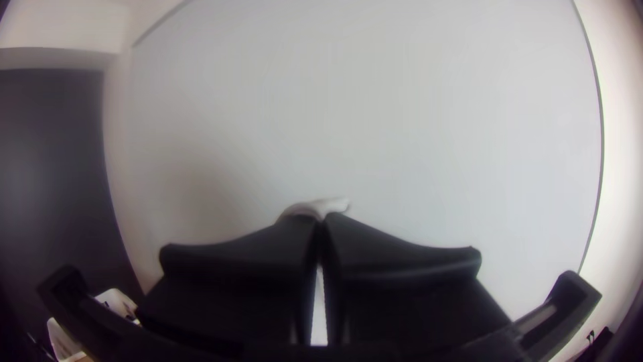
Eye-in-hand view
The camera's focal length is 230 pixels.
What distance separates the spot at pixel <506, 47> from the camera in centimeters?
36.7 cm.
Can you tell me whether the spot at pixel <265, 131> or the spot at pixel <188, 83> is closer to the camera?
The spot at pixel <265, 131>.
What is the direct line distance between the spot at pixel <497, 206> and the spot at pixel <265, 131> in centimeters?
60.2 cm.
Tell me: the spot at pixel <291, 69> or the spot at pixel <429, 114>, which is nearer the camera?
The spot at pixel <429, 114>.
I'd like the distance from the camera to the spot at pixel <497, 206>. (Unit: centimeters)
40.7 cm.
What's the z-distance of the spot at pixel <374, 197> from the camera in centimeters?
50.0 cm.
